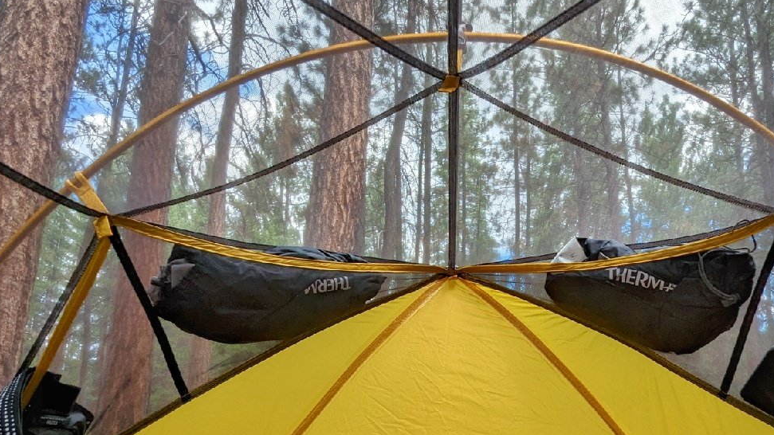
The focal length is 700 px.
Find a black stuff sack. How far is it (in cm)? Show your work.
Pixel: (258, 293)
Opposite edges: (151, 295), (383, 286)
Span in pixels = √((383 − 151)² + (295 − 286)²) = 232 px
Actual span ≈ 25.7 cm
Distance = focal length × actual span / span in pixels = 700 × 25.7 / 232 = 77.5 cm
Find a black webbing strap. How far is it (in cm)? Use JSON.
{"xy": [615, 157], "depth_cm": 77.3}
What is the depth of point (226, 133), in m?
0.78
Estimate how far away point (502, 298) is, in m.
0.87
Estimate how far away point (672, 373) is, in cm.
81.7
